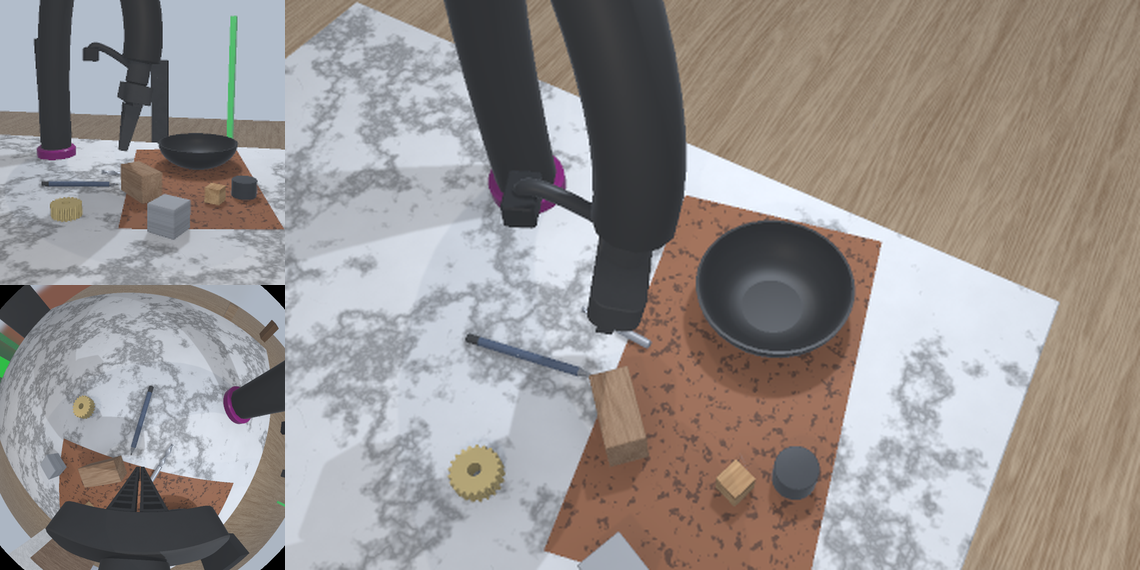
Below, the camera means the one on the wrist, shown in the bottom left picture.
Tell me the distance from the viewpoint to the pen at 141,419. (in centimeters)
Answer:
Somewhere near 21.7 centimeters.
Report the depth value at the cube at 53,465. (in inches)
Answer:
Maybe 7.6 inches.
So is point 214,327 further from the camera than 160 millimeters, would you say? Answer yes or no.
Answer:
Yes.
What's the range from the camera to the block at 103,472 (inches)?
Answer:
Maybe 6.9 inches.
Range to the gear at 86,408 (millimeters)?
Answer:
Looks like 216 millimeters.
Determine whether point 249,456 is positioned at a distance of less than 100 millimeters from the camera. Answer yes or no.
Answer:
No.
